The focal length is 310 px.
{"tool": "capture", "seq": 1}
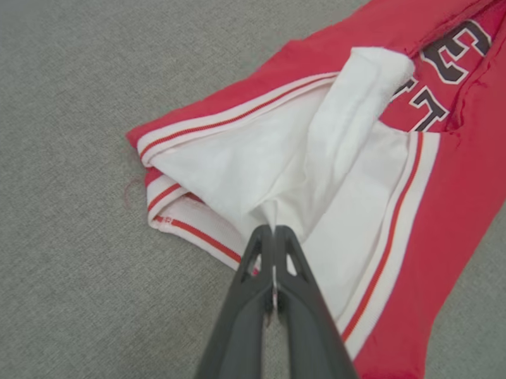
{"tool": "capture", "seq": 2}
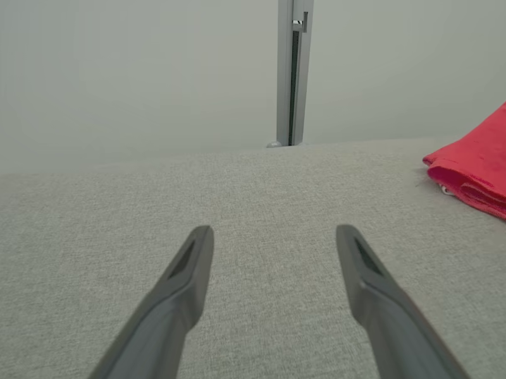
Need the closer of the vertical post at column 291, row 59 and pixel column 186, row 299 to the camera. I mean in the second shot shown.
Pixel column 186, row 299.
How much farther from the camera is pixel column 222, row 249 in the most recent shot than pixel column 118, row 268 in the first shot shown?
4.9cm.
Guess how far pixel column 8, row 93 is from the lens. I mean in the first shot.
About 22.3cm.
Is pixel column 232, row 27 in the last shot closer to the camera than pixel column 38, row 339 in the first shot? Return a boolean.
False
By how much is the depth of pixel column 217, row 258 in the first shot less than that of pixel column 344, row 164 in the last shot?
16.6cm.
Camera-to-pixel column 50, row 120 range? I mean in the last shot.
About 66.4cm.
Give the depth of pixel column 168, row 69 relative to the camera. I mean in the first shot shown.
About 23.7cm.
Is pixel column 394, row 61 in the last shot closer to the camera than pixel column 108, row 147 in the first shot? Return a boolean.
False
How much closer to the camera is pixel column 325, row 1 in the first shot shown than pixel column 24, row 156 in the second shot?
41.3cm.
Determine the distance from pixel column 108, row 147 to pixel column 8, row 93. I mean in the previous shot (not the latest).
About 8.4cm.
